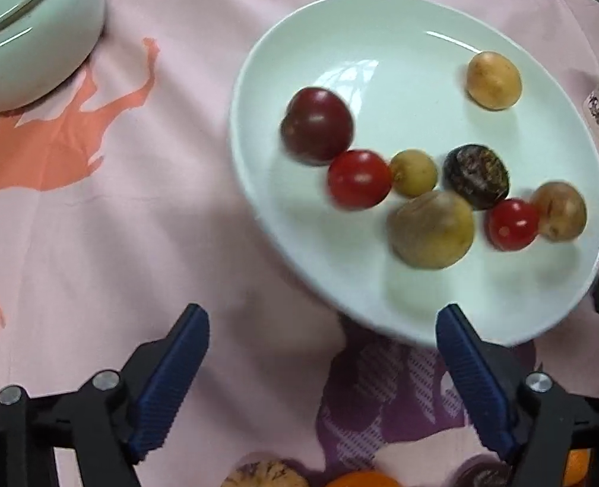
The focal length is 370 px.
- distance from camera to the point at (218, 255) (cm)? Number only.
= 18.4
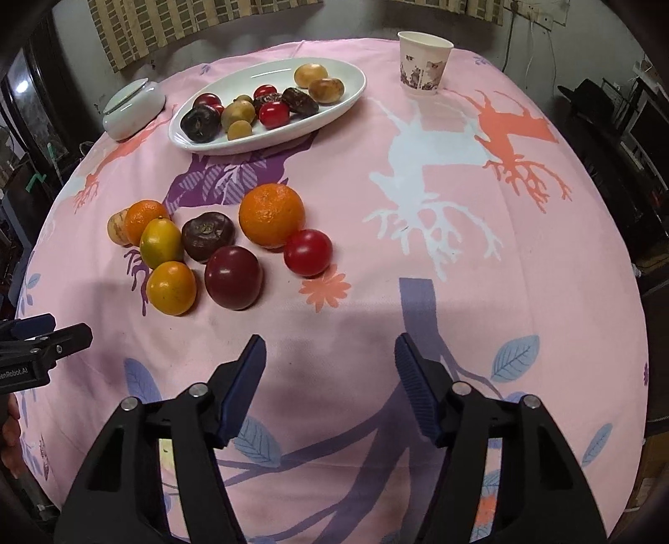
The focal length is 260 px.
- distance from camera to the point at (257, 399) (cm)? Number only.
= 14.1
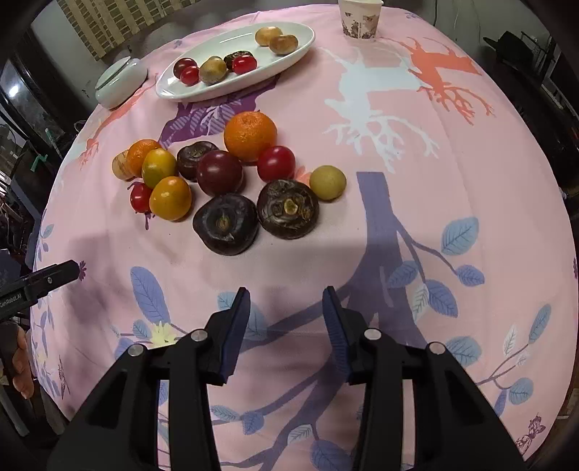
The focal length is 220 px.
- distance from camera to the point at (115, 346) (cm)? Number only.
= 15.4
